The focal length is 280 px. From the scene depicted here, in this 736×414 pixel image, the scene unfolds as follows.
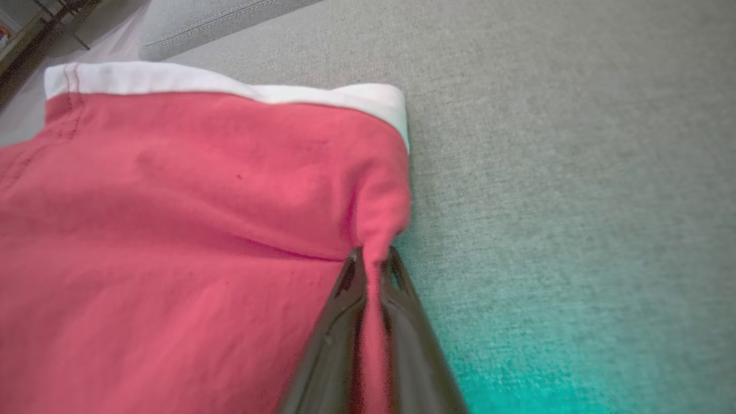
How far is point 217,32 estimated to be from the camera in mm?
390

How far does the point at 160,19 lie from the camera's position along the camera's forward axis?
43.9 cm

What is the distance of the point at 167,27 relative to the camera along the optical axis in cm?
42.2

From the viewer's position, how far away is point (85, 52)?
5.043 feet
